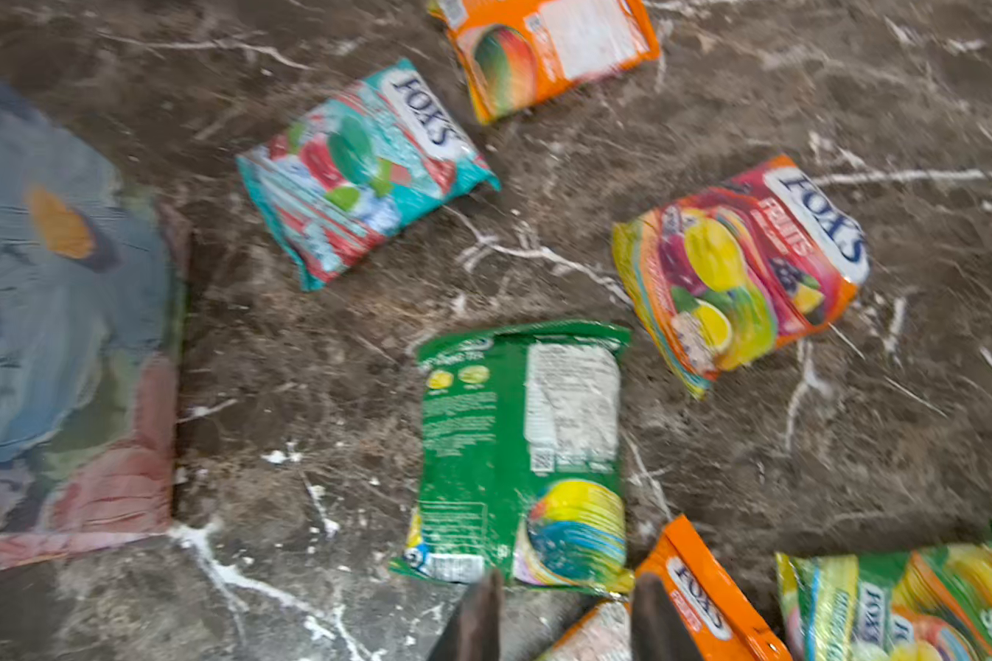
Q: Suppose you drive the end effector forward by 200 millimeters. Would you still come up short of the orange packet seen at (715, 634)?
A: no
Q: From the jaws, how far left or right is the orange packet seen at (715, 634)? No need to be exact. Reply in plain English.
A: The sideways correction needed to align the end effector with the orange packet seen at (715, 634) is 8 centimeters right.
